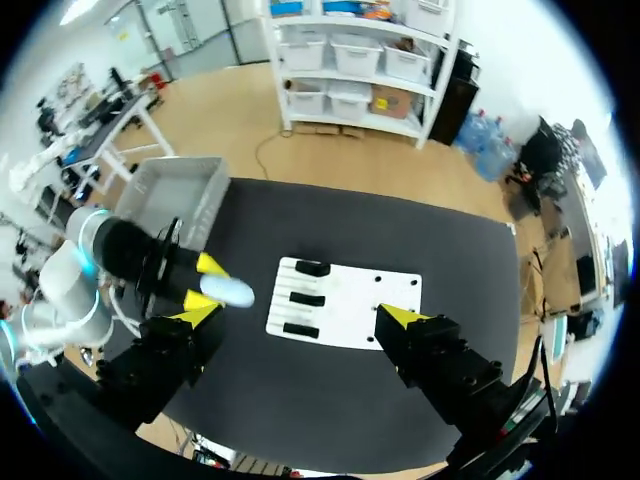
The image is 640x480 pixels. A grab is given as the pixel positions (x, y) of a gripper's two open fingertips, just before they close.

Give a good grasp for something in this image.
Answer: [[300, 340], [304, 319]]

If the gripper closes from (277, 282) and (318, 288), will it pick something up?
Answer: No

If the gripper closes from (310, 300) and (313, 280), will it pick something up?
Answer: No

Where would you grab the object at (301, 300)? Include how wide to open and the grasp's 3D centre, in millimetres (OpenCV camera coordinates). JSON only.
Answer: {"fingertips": [[305, 310], [310, 290]], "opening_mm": 39, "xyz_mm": [2, 127, 387]}

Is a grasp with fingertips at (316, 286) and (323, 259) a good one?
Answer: Yes

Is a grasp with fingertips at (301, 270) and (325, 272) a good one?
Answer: No

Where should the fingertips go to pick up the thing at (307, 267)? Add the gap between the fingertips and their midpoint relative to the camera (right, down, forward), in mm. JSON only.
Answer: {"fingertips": [[311, 283], [315, 260]], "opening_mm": 46, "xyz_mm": [12, 75, 410]}

